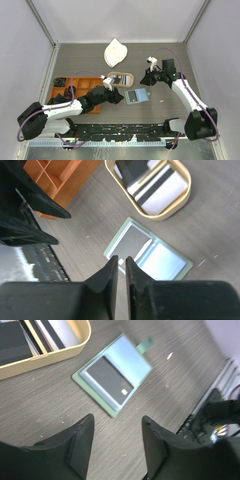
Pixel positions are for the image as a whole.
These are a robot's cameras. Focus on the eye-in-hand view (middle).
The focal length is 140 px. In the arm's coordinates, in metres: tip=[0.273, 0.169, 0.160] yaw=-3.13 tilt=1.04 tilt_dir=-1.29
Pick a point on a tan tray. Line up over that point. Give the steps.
Tan tray: pixel (164, 215)
Spot straight below the gripper: (154, 258)
Offset right in the image ≈ 0.029 m
Offset up in the image ≈ 0.074 m
Image right, in the arm's axes = (cos(yaw), sin(yaw)) = (cos(-3.13), sin(-3.13)) = (-1.000, -0.012)
Image up, in the arm's axes = (-sin(yaw), cos(yaw)) = (0.012, -1.000)
Move = offset right × image right + offset up × image up = 0.029 × (-1.000, -0.012) + 0.074 × (0.012, -1.000) = (-0.028, -0.074) m
Target = tip + move = (0.273, 0.169) + (-0.028, -0.074) = (0.245, 0.095) m
Length of the move = √((-0.028)² + (-0.074)²) = 0.079 m
Lined up already (within 0.02 m)? 0.079 ≥ 0.02, so no
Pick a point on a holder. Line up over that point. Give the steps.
Holder: pixel (166, 260)
Spot straight below the gripper: (154, 258)
Offset right in the image ≈ 0.023 m
Offset up in the image ≈ -0.004 m
Image right, in the arm's axes = (cos(yaw), sin(yaw)) = (cos(-3.13), sin(-3.13)) = (-1.000, -0.012)
Image up, in the arm's axes = (-sin(yaw), cos(yaw)) = (0.012, -1.000)
Move = offset right × image right + offset up × image up = 0.023 × (-1.000, -0.012) + (-0.004) × (0.012, -1.000) = (-0.023, 0.004) m
Target = tip + move = (0.273, 0.169) + (-0.023, 0.004) = (0.250, 0.173) m
Length of the move = √((-0.023)² + 0.004²) = 0.023 m
Lined up already (within 0.02 m)? 0.023 ≥ 0.02, so no
